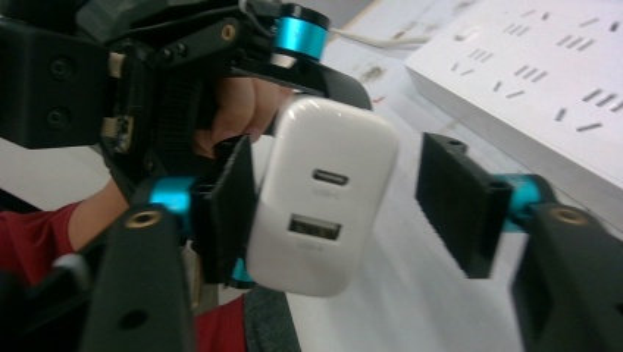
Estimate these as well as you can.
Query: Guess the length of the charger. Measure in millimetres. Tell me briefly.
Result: At its longest, the charger measures roughly 46 millimeters.
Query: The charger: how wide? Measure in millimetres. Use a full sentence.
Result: Side to side, the width of the charger is about 27 millimeters.
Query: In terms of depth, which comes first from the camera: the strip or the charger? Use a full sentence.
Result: Between the strip and the charger, the one that comes first in depth is the charger.
